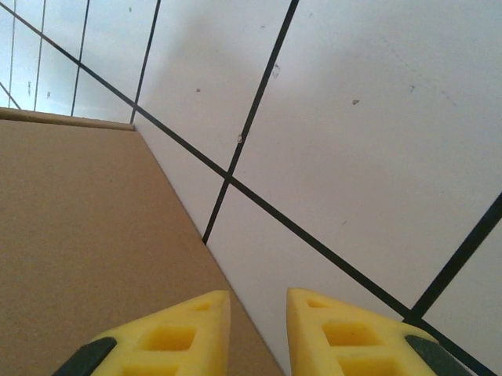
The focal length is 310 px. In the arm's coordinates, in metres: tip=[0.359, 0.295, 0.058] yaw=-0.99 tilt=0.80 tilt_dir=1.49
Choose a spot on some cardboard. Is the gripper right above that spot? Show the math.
Cardboard: at (103, 250)
Where the gripper would land: (325, 273)
Error right in the picture ≈ -0.080 m
Error up in the picture ≈ 0.009 m
Picture right, in the arm's axes = (cos(yaw), sin(yaw)) = (cos(-0.99), sin(-0.99)) = (0.549, -0.836)
Picture up, in the arm's axes = (-sin(yaw), cos(yaw)) = (0.836, 0.549)
Move = error right × picture right + error up × picture up = -0.080 × (0.549, -0.836) + 0.009 × (0.836, 0.549) = (-0.036, 0.072) m
Goal = tip + move = (0.359, 0.295) + (-0.036, 0.072) = (0.323, 0.367) m
Length of the move = √((-0.036)² + 0.072²) = 0.080 m
Lined up (within 0.02 m)? 0.080 ≥ 0.02, so no
